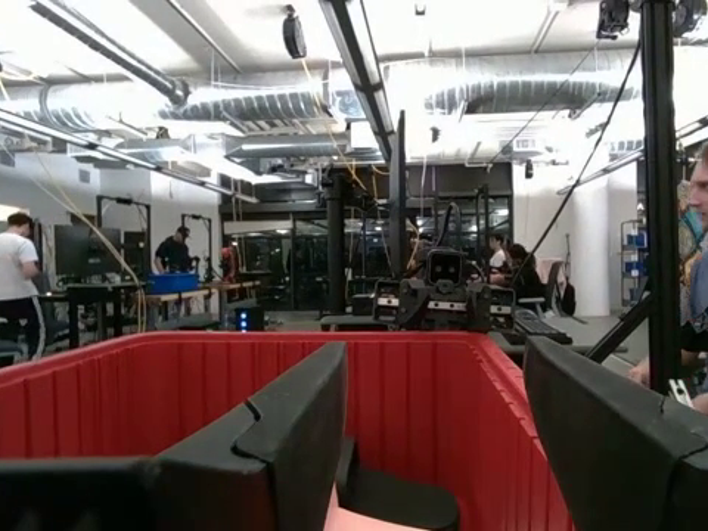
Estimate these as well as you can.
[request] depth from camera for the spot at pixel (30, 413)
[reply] 16.9 inches.
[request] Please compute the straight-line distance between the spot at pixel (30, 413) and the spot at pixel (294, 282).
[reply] 227.0 inches.
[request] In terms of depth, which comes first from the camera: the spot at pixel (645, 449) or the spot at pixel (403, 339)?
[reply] The spot at pixel (645, 449).
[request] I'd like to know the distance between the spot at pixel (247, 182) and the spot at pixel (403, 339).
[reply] 241.7 inches.
